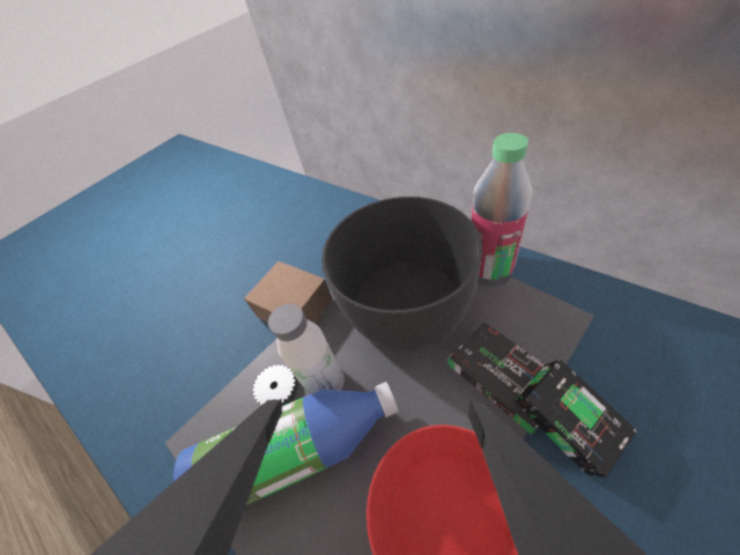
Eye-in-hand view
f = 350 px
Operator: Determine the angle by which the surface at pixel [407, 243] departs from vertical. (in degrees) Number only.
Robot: 11
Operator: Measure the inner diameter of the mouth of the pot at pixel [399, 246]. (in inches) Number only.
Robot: 6.4
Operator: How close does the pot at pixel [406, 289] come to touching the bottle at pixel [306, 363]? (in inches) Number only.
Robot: 1.3
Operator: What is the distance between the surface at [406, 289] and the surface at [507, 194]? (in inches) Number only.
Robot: 6.9
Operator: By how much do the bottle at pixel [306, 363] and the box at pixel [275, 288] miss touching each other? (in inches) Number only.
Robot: 1.7
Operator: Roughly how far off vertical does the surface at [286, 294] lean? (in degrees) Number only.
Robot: 90
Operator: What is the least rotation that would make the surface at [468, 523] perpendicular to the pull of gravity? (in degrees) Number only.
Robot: 0
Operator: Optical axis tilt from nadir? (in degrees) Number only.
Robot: 41
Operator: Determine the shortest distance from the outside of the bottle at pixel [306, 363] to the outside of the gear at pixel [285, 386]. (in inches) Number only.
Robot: 0.4
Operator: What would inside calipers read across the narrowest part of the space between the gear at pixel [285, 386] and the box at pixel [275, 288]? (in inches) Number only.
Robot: 1.7
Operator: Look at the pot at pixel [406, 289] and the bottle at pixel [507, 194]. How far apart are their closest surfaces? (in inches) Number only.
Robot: 0.3
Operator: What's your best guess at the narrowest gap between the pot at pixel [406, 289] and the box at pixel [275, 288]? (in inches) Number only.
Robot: 0.7
